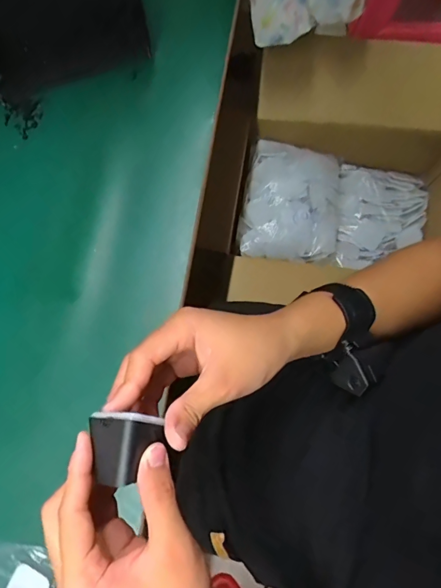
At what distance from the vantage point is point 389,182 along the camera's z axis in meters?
1.051

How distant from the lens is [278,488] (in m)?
0.382

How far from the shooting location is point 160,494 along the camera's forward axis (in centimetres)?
23.0

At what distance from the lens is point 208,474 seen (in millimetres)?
523

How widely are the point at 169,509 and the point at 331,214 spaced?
87.1 centimetres

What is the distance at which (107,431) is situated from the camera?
0.245 metres

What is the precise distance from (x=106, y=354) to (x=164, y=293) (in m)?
0.104

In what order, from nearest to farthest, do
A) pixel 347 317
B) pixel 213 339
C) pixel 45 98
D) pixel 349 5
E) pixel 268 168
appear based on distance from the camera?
pixel 213 339 < pixel 347 317 < pixel 45 98 < pixel 349 5 < pixel 268 168

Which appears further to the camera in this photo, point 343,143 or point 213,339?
point 343,143

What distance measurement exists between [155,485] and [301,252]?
29.49 inches

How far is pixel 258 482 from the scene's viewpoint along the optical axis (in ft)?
1.375

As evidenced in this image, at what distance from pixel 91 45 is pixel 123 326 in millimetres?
397

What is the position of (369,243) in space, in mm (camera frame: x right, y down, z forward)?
(382, -130, 993)

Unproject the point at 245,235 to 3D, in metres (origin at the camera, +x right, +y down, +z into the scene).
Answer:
(0.059, -0.138, 0.914)

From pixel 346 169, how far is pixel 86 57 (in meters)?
0.728

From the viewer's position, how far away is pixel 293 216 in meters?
0.888

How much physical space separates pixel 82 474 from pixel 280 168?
86.6 centimetres

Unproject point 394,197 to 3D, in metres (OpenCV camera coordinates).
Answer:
(0.466, -0.260, 1.035)

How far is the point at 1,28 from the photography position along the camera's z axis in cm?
52.2

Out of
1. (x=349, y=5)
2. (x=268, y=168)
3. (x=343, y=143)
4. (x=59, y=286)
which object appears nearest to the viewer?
(x=59, y=286)

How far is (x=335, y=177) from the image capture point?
1032mm

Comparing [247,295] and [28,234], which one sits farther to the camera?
[247,295]

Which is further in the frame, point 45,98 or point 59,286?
point 45,98
